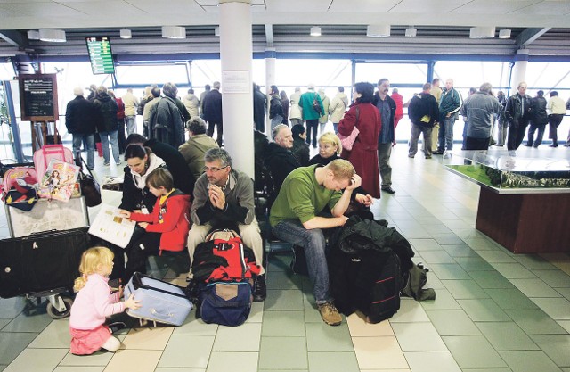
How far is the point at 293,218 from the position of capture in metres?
3.45

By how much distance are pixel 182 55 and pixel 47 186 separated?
32.2 feet

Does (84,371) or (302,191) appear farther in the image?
(302,191)

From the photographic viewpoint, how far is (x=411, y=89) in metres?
13.0

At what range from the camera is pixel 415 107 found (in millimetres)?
8906

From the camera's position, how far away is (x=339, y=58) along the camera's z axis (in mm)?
12125

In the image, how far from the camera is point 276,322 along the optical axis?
303 centimetres

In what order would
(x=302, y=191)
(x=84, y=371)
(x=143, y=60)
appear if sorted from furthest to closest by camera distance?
1. (x=143, y=60)
2. (x=302, y=191)
3. (x=84, y=371)

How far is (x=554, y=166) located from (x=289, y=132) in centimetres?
283

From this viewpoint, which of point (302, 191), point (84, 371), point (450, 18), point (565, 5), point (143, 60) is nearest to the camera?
point (84, 371)

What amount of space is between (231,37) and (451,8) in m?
3.13

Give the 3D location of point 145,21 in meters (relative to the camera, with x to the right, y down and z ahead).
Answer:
(-2.21, -2.60, 6.29)

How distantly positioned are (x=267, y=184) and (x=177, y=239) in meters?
1.14

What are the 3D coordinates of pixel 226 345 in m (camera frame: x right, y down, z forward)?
(-0.41, 1.11, 2.76)

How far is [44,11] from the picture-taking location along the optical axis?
505 cm

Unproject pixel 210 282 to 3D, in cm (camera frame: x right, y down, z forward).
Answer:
(-57, 74, 304)

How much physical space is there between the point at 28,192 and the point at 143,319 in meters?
1.43

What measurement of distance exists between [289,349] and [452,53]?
11.9 m

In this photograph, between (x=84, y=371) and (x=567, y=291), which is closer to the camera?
(x=84, y=371)

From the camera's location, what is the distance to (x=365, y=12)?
553 cm

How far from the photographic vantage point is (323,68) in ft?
42.1

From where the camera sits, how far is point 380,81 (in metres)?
6.45

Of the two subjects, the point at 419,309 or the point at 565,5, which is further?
the point at 565,5
